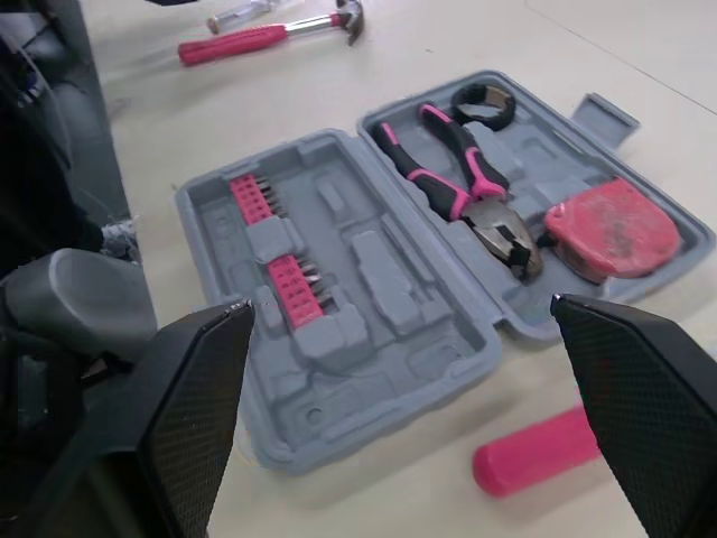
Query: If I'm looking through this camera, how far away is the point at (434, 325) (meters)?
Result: It's roughly 0.215 meters from the lens.
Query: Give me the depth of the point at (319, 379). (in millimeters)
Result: 207 millimeters.
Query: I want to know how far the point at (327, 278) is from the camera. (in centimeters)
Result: That's 24.0 centimeters.
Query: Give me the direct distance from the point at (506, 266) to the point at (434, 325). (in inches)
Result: Roughly 2.0 inches in a straight line.
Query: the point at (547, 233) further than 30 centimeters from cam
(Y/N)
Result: N.
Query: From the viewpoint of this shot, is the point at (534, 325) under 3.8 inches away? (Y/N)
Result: N.
